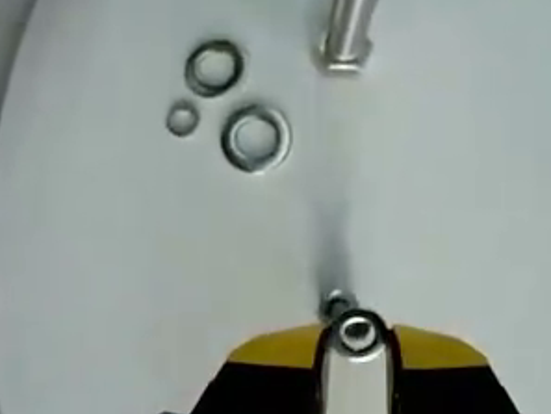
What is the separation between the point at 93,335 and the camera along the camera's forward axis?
18.9 centimetres

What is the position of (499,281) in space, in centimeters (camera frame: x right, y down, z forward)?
(11.8, 4.3, 18.4)

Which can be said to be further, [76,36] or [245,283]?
[76,36]

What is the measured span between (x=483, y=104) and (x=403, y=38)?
62mm

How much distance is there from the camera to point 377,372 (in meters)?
0.180

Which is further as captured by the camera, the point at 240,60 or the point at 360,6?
the point at 240,60

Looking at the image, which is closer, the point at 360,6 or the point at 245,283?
the point at 360,6

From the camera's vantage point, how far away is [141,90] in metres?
0.209

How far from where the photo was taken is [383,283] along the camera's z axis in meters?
0.187

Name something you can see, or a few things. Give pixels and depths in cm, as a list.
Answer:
- large upright bolt (353, 13): 15.4 cm
- small washer (360, 335): 12.8 cm

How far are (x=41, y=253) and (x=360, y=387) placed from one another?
18.6 cm

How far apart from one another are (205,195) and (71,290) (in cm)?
9.4

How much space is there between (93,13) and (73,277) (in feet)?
0.541

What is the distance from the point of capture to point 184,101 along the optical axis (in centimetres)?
20.6

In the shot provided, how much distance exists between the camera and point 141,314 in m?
0.190

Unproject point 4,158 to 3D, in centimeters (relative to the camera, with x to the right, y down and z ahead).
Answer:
(-17.6, -2.3, 20.8)

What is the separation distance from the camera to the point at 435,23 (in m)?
0.208

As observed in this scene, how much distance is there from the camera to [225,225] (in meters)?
0.195
